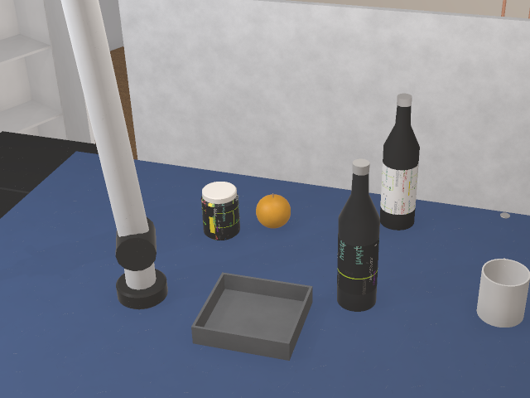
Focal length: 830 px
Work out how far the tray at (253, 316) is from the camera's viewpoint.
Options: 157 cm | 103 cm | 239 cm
157 cm

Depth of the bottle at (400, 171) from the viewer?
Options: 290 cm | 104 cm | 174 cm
174 cm

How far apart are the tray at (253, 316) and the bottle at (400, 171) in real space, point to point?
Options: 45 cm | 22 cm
45 cm

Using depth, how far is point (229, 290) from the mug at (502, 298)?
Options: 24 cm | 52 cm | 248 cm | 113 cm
52 cm

